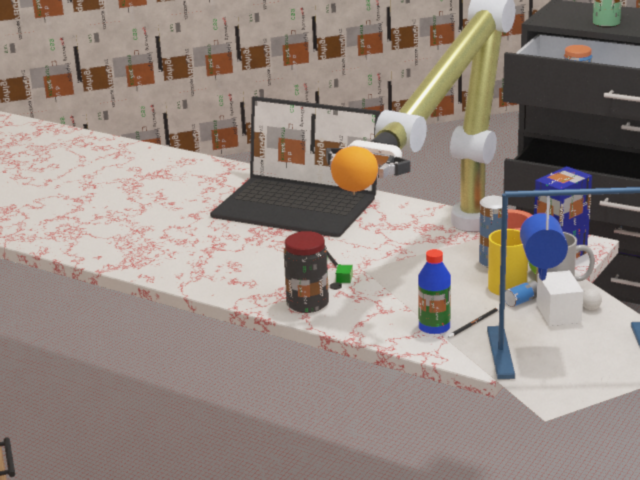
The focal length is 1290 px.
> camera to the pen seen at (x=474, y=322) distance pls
2.31 meters
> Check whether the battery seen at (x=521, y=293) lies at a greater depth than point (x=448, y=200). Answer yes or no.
No
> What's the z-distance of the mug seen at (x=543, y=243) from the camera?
2.12 meters
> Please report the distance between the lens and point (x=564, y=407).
2.07 meters
